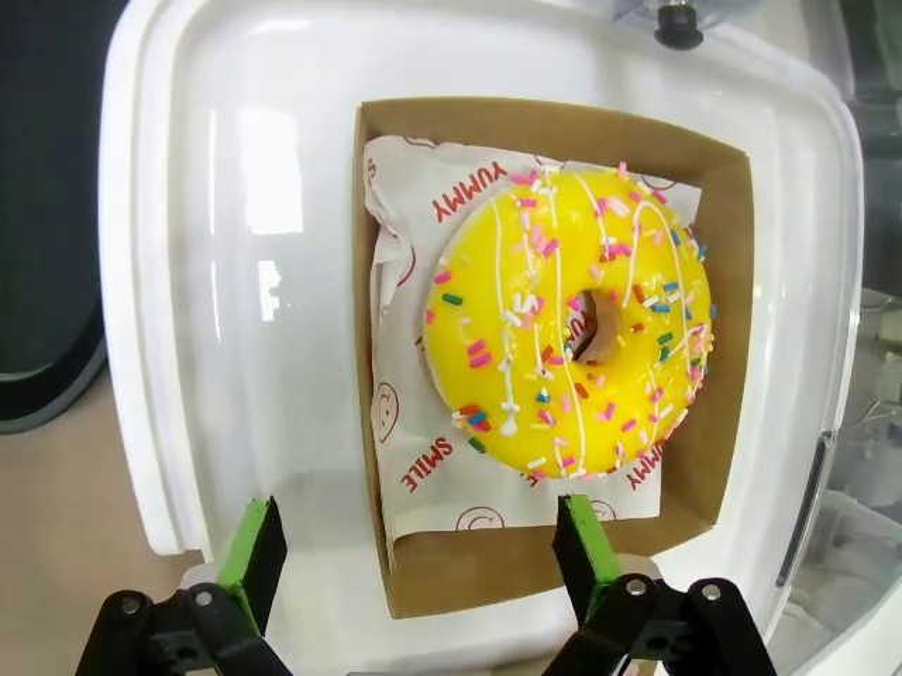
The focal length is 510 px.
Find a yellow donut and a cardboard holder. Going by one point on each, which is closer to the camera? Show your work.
Yellow donut: pixel (558, 235), depth: about 12.7 cm
Cardboard holder: pixel (468, 569), depth: about 15.5 cm
Compare the depths: 12.7 < 15.5
Answer: yellow donut
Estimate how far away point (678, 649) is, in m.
0.083
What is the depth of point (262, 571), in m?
0.111
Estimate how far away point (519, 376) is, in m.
0.128
